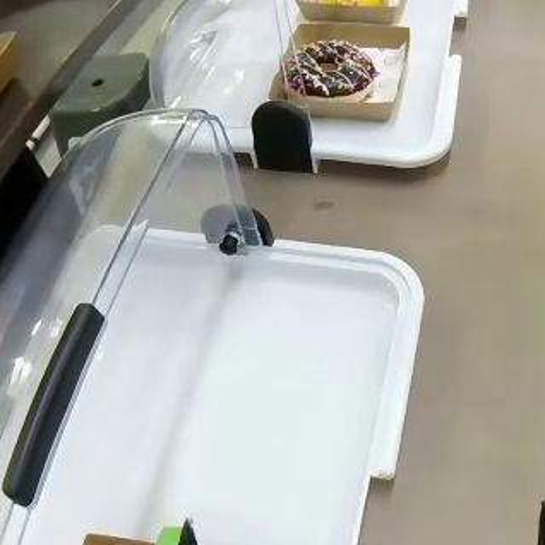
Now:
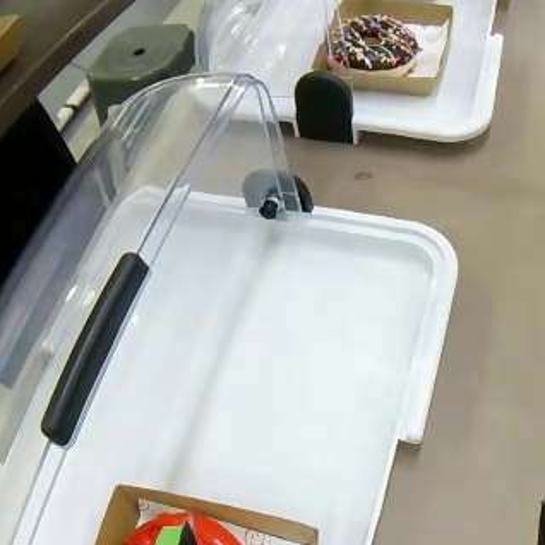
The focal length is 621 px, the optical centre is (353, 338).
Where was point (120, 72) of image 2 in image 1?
[80, 104]
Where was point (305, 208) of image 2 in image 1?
[266, 241]
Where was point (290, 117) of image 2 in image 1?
[248, 148]
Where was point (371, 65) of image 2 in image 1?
[328, 92]
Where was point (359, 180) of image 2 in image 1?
[320, 210]
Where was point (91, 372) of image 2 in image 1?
[50, 430]
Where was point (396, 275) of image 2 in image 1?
[361, 306]
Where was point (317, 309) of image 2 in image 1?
[282, 345]
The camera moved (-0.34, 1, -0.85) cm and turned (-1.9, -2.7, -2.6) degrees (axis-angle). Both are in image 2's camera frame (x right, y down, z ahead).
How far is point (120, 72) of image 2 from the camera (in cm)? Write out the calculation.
Match in image 1: (80, 104)
Lens distortion: too large to triangulate
Depth ≈ 145.9 cm
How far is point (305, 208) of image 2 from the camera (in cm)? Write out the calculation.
Match in image 1: (266, 241)
Lens distortion: small
With the camera's turn undone = (266, 241) rotated by (1.9, 2.7, 2.6) degrees = (300, 217)
Shift in y = 217 - 208 = 9 px, too small to triangulate
Depth ≈ 49.6 cm
